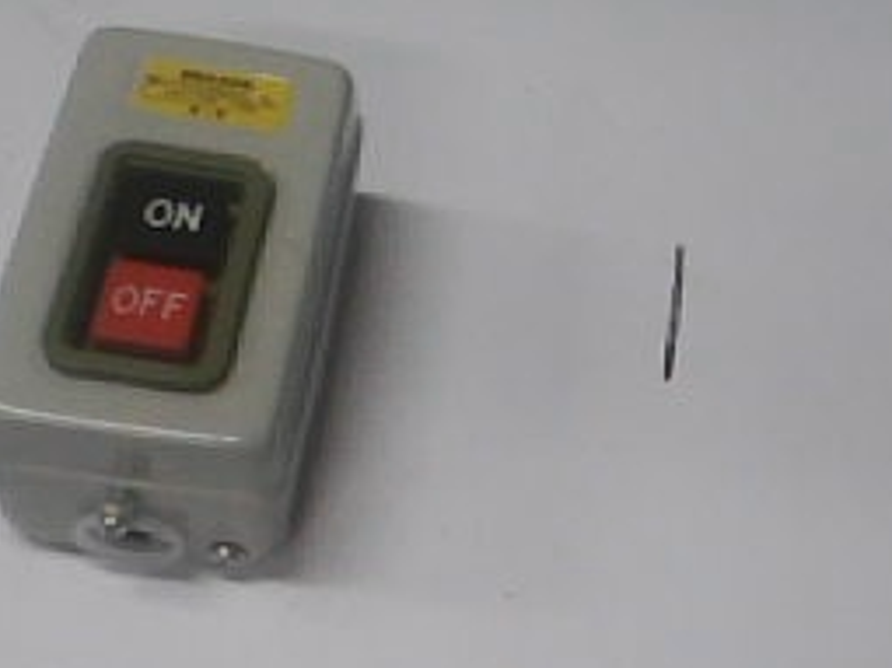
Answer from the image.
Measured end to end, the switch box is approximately 10.6 centimeters.
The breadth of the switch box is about 5.9 centimeters.
